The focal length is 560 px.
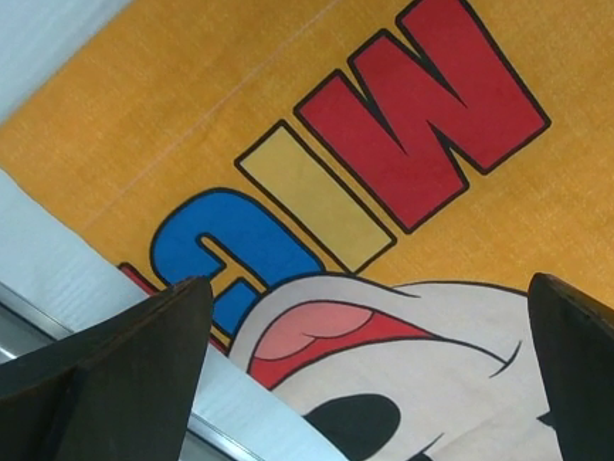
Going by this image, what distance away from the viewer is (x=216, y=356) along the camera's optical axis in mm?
272

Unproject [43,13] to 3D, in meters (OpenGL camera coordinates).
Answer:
(-0.093, 0.077, -0.204)

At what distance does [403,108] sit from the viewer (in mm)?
217

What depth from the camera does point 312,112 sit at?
21.8cm

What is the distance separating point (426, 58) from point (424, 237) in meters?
0.077

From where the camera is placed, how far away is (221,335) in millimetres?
266

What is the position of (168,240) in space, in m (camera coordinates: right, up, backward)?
(-0.059, -0.004, -0.243)

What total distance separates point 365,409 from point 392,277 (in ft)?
0.259

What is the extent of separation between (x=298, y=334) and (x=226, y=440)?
0.078m

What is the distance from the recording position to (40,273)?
9.95 inches

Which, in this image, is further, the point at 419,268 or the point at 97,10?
the point at 419,268

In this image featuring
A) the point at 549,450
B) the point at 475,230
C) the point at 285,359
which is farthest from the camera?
the point at 549,450

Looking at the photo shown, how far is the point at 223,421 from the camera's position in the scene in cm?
29.0

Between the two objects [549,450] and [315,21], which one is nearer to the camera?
[315,21]

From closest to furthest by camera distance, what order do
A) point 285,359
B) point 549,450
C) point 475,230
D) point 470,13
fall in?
point 470,13, point 475,230, point 285,359, point 549,450

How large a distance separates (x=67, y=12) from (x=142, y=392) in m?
0.154

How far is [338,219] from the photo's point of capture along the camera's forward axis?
0.239 metres

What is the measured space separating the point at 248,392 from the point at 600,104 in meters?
0.210

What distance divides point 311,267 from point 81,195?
99 millimetres

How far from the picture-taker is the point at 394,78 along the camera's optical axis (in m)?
0.211

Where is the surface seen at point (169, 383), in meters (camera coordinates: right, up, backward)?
(-0.029, -0.033, -0.123)

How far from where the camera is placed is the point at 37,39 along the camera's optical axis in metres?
0.208

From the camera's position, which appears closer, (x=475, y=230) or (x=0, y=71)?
(x=0, y=71)
